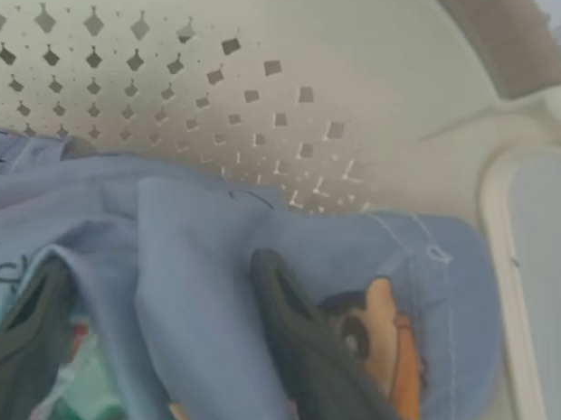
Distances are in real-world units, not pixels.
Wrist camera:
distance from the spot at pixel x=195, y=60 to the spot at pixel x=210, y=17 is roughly 0.016 m
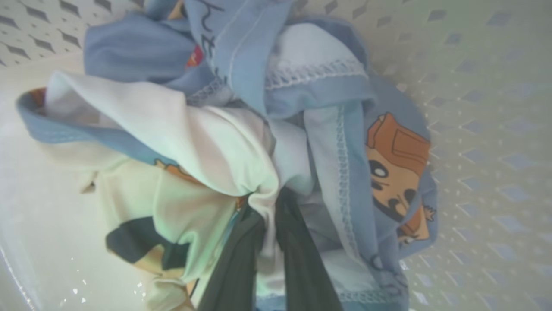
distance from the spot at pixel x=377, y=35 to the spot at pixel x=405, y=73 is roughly 0.032 m
